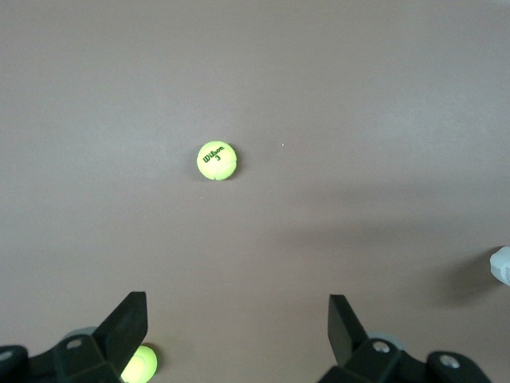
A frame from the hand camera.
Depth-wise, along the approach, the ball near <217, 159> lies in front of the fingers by thirty-seven centimetres.
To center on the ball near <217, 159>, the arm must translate left.
